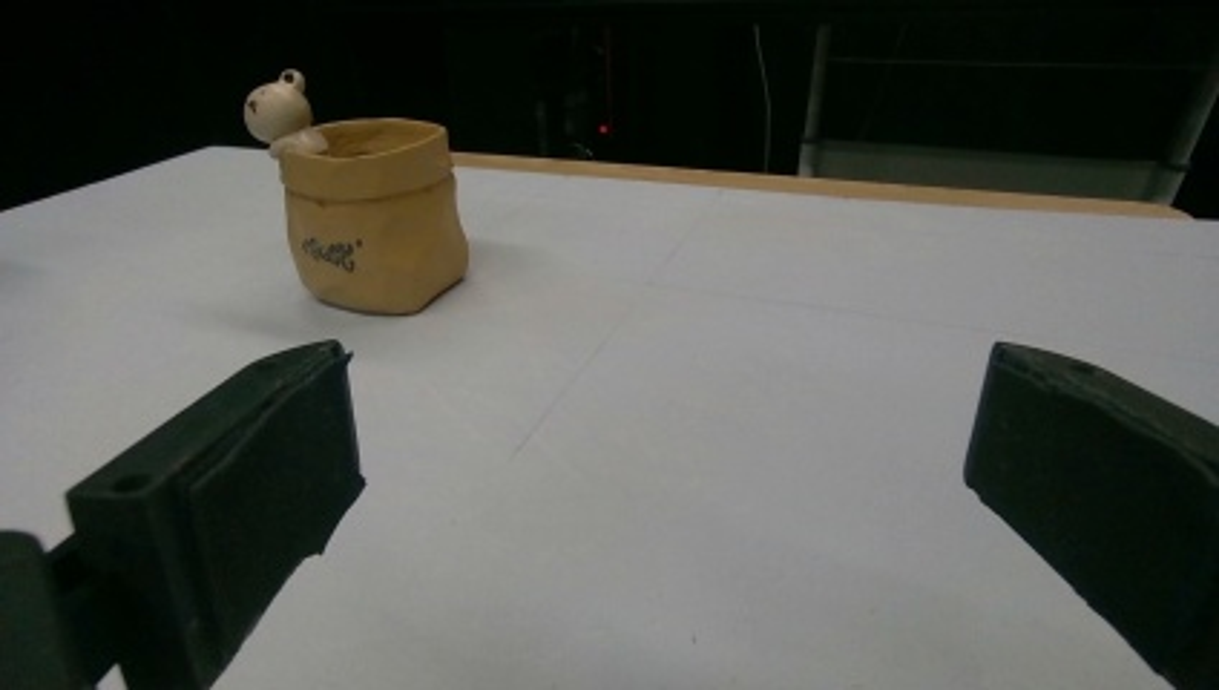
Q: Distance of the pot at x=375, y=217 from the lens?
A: Roughly 272mm
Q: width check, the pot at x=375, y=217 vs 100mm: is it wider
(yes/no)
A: No
